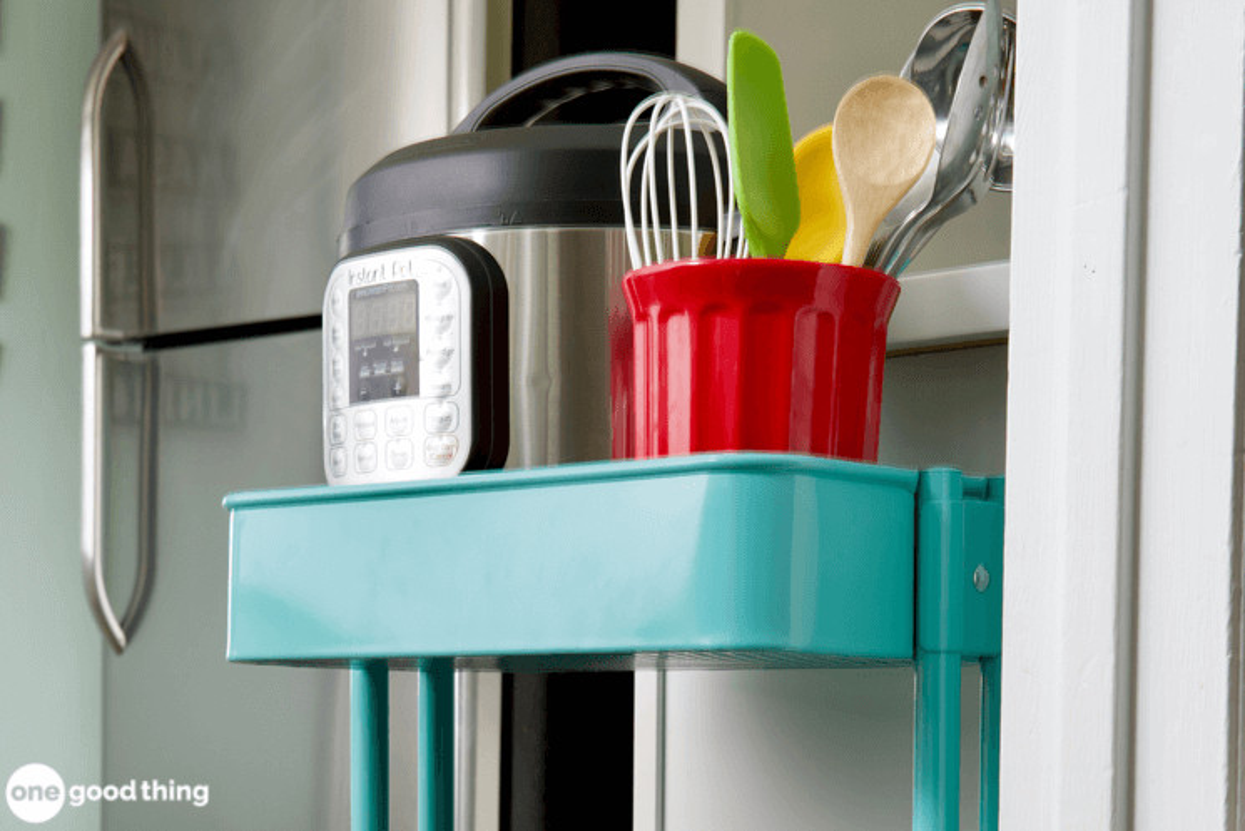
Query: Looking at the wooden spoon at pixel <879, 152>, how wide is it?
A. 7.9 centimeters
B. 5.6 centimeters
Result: B.
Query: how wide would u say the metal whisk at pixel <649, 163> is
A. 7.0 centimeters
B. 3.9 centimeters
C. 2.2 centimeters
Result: A.
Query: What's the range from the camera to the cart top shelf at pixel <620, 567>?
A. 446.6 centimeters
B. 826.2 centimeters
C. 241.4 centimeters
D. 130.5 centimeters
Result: D.
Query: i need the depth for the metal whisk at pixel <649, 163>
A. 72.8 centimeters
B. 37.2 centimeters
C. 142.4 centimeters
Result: C.
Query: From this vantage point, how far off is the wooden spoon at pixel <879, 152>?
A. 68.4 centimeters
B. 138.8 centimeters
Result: B.
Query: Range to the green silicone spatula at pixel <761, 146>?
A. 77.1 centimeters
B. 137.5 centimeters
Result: B.
